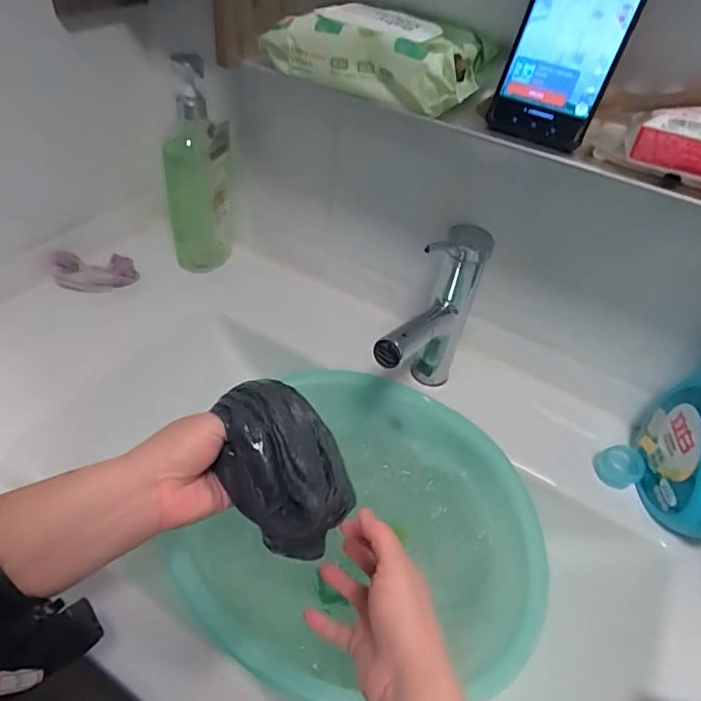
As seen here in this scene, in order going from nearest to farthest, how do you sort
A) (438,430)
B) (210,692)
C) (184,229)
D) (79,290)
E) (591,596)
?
(210,692)
(591,596)
(438,430)
(79,290)
(184,229)

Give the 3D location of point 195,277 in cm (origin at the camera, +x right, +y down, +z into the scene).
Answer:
(-22.8, -10.8, 76.4)

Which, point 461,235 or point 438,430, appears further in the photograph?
point 438,430

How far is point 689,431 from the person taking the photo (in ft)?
1.634

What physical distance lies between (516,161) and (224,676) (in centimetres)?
57.1

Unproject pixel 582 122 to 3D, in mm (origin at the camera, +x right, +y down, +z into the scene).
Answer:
(179, -176, 405)

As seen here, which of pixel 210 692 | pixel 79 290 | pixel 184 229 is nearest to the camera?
pixel 210 692

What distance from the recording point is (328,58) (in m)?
0.446

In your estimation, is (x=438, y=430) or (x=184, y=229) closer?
(x=438, y=430)

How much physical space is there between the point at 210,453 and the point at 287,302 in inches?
15.83

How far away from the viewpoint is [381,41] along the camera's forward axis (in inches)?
16.44

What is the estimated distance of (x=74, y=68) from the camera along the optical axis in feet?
2.021

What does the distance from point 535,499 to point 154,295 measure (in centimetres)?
56.7

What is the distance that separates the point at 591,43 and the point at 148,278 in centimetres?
60.6

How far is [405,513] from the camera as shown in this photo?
2.007ft

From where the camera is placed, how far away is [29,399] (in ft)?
2.092

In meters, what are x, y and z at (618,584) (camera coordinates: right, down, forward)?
(0.267, 0.233, 0.521)

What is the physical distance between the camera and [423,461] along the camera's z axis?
0.621 m

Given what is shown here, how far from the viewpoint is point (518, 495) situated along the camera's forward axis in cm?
54.7

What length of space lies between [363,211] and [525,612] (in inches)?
19.18

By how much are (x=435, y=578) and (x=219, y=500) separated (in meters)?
0.288

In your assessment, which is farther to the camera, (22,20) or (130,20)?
(130,20)

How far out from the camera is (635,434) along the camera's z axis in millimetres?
607
